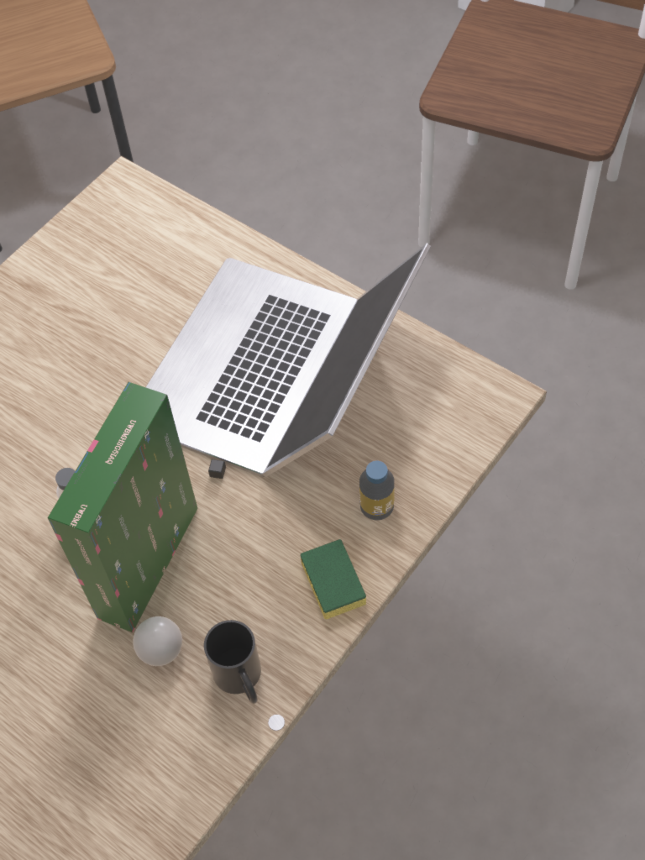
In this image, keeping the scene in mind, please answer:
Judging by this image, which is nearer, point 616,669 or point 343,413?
point 343,413

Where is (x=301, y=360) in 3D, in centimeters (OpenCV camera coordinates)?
(-3.3, -11.0, 191.8)

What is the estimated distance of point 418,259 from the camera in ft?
5.83

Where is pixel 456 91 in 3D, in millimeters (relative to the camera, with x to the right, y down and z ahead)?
(296, -748, 2685)

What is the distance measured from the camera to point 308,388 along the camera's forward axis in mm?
1890

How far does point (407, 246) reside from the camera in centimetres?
305.2

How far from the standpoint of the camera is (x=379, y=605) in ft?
5.59

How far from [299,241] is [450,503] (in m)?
1.44

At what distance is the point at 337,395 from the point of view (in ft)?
5.59

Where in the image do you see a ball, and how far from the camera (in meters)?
(157, 641), 1.621 meters

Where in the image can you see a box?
(126, 506)

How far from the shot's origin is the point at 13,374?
1943 mm

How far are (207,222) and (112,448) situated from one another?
2.335 ft

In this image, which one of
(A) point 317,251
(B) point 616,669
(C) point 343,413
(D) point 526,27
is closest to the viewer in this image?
(C) point 343,413

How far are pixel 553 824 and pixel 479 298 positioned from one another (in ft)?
4.13

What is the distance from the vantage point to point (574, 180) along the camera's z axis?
314.7 cm

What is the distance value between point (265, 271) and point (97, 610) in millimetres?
654

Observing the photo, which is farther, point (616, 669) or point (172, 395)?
point (616, 669)

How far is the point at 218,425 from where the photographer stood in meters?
1.86
